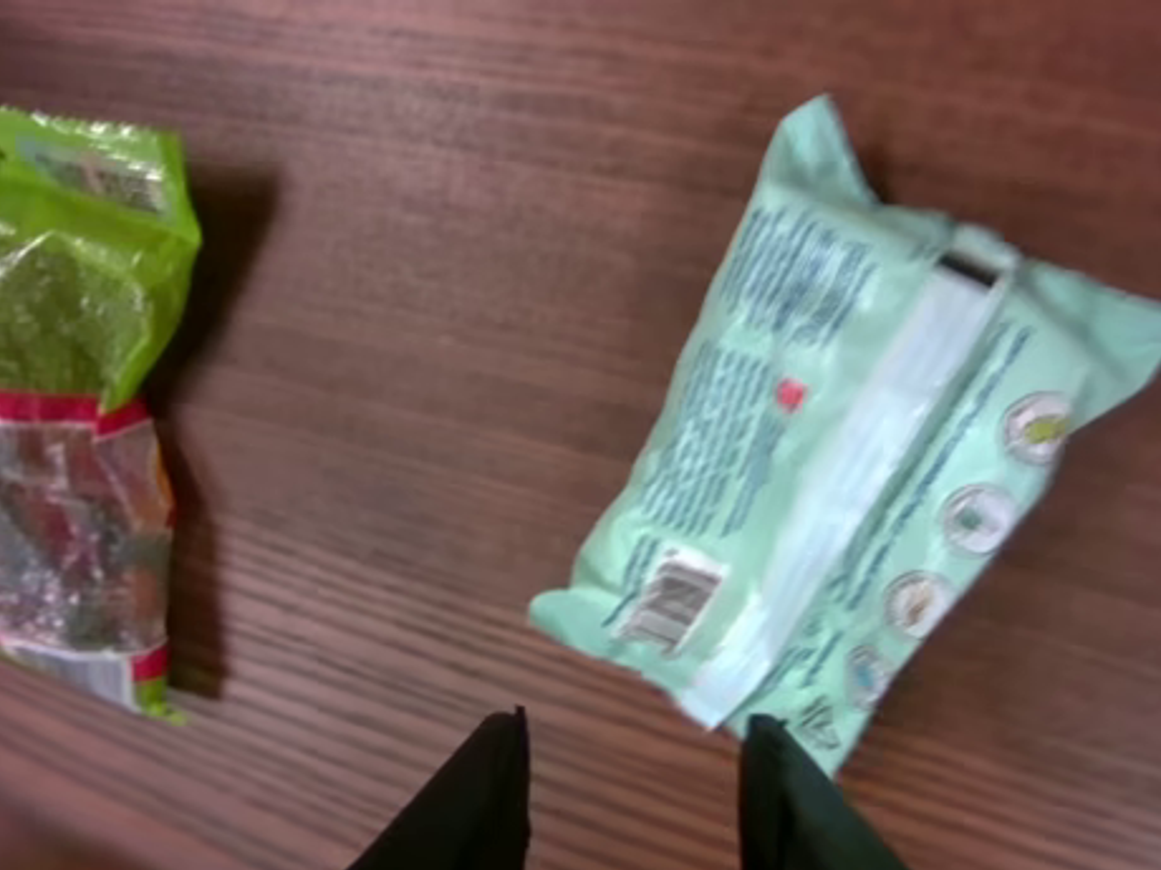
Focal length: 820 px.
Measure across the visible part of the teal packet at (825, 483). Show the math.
True size ≈ 11.1 cm
Endpoints: (686, 711), (979, 231)
Size in the image = √((979 - 686)² + (711 - 231)²) = 562 px
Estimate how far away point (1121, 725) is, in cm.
18.1
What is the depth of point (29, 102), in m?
0.224
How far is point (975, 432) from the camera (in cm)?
14.1
